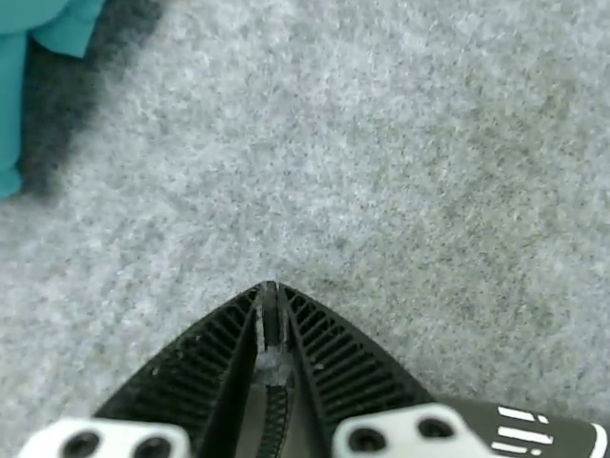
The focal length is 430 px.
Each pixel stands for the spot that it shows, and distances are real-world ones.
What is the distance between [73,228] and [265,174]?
59 mm

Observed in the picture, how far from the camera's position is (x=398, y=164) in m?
0.139

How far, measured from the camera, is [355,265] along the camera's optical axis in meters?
0.139

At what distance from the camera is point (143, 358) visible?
133 mm

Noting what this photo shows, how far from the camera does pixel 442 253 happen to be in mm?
142

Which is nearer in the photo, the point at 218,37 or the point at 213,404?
the point at 213,404

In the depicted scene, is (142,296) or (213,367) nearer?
(213,367)

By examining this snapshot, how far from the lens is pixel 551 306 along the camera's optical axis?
14.8cm

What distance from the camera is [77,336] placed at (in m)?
0.130

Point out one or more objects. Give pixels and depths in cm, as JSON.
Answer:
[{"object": "teal shirt", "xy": [38, 29], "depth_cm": 11.2}]

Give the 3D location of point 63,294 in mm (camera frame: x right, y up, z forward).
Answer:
(-68, -21, 129)

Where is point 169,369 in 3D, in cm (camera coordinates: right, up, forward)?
(-2.6, -3.1, 9.1)

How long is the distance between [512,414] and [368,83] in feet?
0.371

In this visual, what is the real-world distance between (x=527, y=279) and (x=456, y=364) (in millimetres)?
38

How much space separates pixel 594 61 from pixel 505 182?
51 mm

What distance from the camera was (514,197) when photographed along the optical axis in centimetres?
14.4

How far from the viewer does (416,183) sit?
140mm
